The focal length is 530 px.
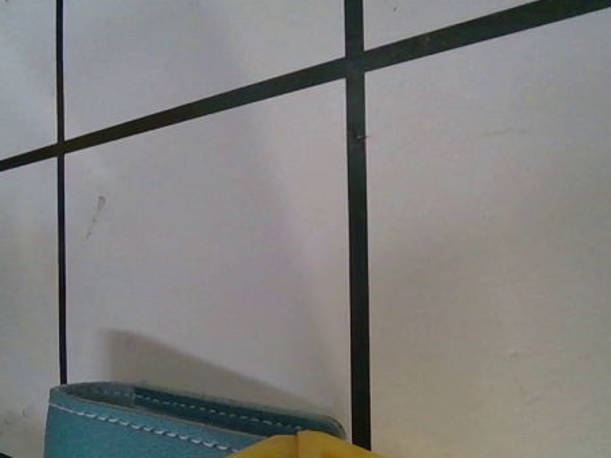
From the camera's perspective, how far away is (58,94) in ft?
0.519

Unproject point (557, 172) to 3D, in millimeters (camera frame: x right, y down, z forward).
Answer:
(37, -8, 79)

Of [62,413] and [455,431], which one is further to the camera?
[62,413]

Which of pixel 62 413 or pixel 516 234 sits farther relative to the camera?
pixel 62 413

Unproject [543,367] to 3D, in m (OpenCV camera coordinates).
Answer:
(0.035, 0.020, 0.078)

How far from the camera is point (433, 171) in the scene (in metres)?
0.090

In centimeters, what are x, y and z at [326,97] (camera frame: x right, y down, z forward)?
(0.4, -2.5, 10.3)

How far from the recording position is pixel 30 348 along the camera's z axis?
16.2 cm

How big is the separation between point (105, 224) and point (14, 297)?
2.18 inches

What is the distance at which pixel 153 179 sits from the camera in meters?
0.131

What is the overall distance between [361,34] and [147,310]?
0.265 feet

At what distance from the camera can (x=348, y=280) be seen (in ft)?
0.321

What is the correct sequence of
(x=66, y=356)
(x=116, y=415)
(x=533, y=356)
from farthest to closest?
1. (x=66, y=356)
2. (x=116, y=415)
3. (x=533, y=356)

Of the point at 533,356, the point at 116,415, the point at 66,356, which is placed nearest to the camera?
the point at 533,356

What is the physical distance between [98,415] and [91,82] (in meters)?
0.090

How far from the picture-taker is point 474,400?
3.28 inches

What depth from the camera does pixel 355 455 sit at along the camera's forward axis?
78 mm

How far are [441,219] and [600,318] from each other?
0.090 feet

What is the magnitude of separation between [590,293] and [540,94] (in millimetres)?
30

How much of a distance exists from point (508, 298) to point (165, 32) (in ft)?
0.329

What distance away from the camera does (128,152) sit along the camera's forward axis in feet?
0.450

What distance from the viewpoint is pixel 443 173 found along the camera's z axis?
8.9 cm
